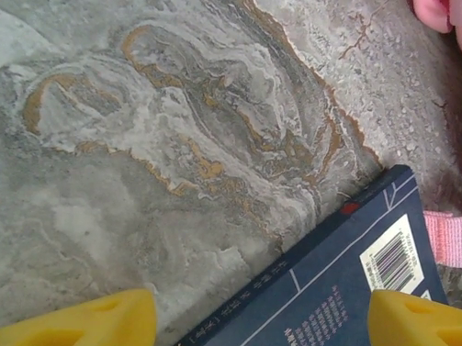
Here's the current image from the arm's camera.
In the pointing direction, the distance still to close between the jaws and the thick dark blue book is 1.1 cm.
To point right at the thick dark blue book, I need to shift 0.9 cm right and 2.2 cm down.
